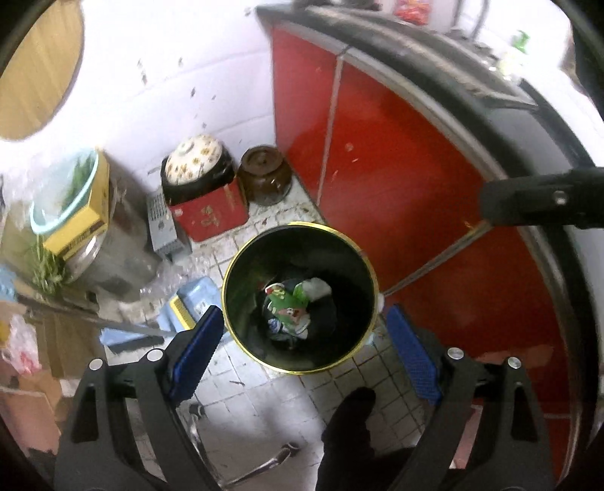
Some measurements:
<question>How far does the camera sit from point <198, 175>, in inches? Round it.</question>
<answer>26 inches.</answer>
<question>Of point <263, 265> and the brown jar, which is a longer way from the camera?</question>
<answer>The brown jar.</answer>
<question>Of point <290, 169> and point <183, 379>, which is a longer way from the camera?</question>
<answer>Point <290, 169>.</answer>
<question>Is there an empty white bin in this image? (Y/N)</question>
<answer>N.</answer>
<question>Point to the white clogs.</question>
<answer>Can't see any white clogs.</answer>
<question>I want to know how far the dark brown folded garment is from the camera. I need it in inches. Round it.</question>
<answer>Can't see any dark brown folded garment.</answer>
<question>distance from camera to the flowered lid, in inches? Round it.</question>
<answer>26 inches.</answer>
